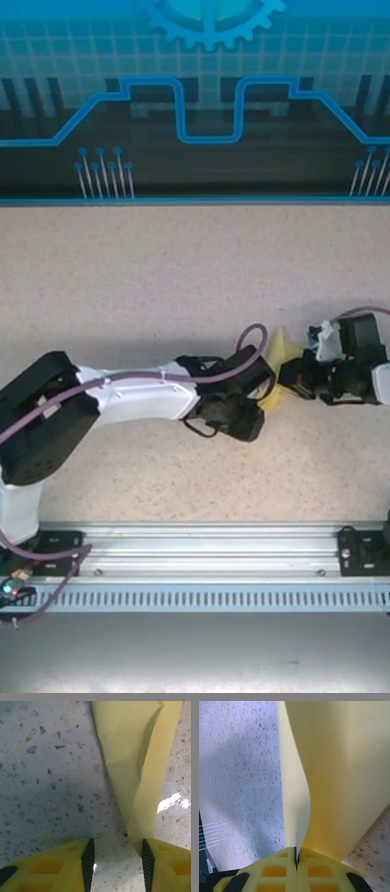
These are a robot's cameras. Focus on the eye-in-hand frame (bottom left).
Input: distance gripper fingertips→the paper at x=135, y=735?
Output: 55 millimeters.
